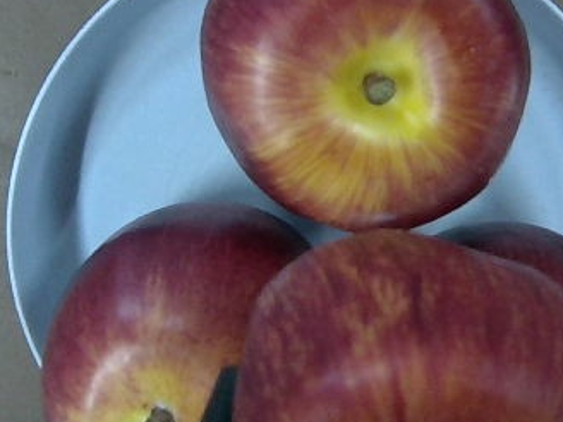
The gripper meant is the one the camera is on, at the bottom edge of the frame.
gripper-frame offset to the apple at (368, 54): 0.4 cm to the left, 7.2 cm up, 1.4 cm forward.
